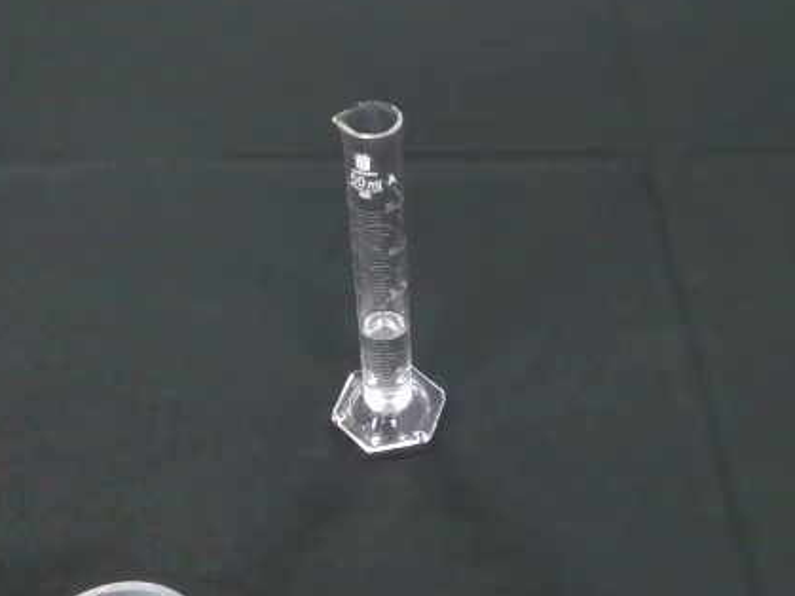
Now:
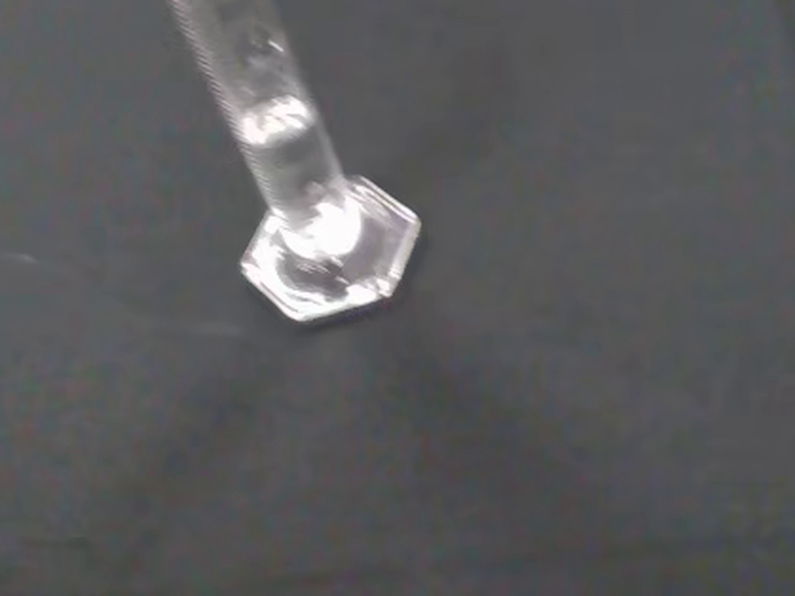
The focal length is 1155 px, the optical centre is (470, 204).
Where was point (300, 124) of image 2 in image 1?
[397, 328]
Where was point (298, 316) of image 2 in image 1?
[370, 450]
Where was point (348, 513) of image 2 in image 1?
[407, 576]
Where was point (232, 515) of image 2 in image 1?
[332, 571]
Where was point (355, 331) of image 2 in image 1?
[404, 463]
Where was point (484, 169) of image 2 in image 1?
[487, 367]
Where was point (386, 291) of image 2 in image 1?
[424, 439]
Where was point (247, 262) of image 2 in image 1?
[332, 411]
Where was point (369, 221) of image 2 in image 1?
[416, 393]
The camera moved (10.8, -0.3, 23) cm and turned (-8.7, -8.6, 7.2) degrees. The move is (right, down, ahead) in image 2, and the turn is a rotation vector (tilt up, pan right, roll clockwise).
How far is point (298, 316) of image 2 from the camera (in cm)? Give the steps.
In image 1: (370, 450)
Lens distortion: small
Without the rotation = (370, 450) rotated by (8.7, 8.6, -7.2) degrees = (564, 271)
Shift in x = 564 - 298 = 266 px
Pixels from centre = 564 - 470 = 94 px
Depth = (focal length × move right - pixels from centre × move ahead) / shift = (1155 × 10.8 - 94 × 23) / 266 = (12474 - 2162) / 266 = 10312 / 266 = 38.8 cm
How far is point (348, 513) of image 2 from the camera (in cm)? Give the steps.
In image 1: (407, 576)
Lens distortion: small
Without the rotation = (407, 576) rotated by (8.7, 8.6, -7.2) degrees = (615, 386)
Shift in x = 615 - 348 = 267 px
Pixels from centre = 615 - 470 = 145 px
Depth = (focal length × move right - pixels from centre × move ahead) / shift = (1155 × 10.8 - 145 × 23) / 267 = (12474 - 3335) / 267 = 9139 / 267 = 34.2 cm
